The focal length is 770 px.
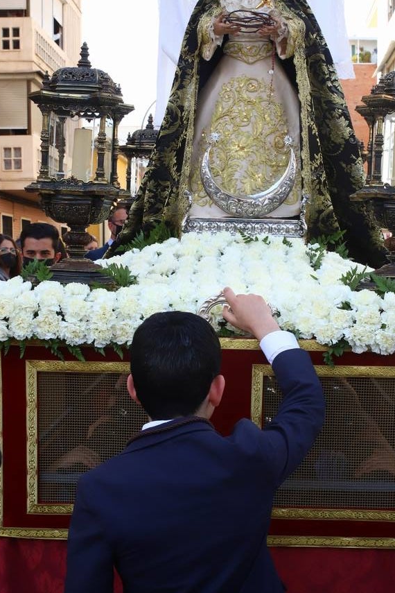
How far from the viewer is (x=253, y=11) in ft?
12.0

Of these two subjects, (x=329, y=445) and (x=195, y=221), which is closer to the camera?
(x=329, y=445)

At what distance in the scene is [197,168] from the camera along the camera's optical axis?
3.82m

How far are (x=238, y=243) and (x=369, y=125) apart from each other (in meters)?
0.84

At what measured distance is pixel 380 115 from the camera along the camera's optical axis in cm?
271

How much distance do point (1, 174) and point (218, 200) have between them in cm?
1633

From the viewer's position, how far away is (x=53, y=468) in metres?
2.44

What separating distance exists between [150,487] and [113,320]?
0.91 metres

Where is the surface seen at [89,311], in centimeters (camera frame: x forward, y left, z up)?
(234, 33, -4)

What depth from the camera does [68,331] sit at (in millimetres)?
2320

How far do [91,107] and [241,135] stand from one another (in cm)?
112

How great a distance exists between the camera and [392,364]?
2.32 metres

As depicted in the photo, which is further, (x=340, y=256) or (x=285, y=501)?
(x=340, y=256)

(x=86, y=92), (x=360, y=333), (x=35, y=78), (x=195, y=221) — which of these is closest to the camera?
(x=360, y=333)

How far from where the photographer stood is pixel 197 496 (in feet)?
4.84

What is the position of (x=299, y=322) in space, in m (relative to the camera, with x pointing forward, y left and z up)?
(2.31, -0.31, -0.08)

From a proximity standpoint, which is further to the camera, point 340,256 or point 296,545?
point 340,256

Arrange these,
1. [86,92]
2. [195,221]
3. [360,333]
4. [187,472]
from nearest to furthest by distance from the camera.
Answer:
[187,472]
[360,333]
[86,92]
[195,221]

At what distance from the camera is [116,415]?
2403 millimetres

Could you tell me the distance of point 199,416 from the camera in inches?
64.3

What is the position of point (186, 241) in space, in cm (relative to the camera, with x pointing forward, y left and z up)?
(336, 5, 24)

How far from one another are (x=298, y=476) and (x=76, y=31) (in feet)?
80.3
